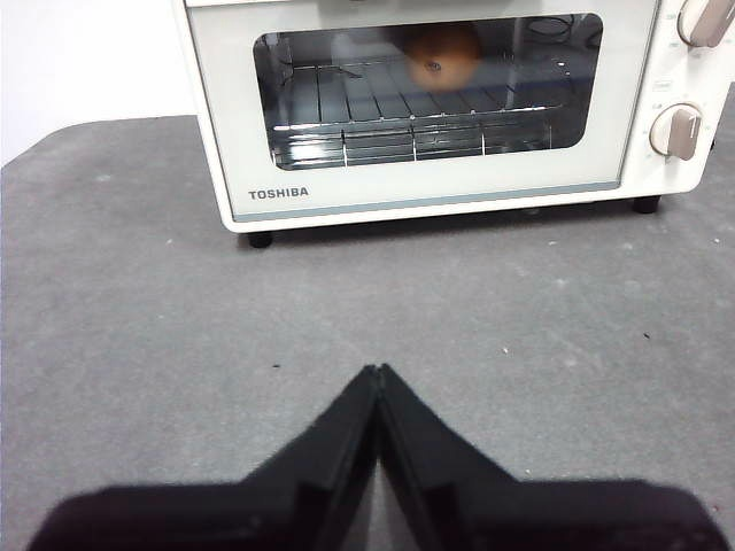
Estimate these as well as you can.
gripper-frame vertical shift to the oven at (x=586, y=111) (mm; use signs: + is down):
-51
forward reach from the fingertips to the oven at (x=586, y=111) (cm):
28
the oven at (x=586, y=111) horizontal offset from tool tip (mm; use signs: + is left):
-146
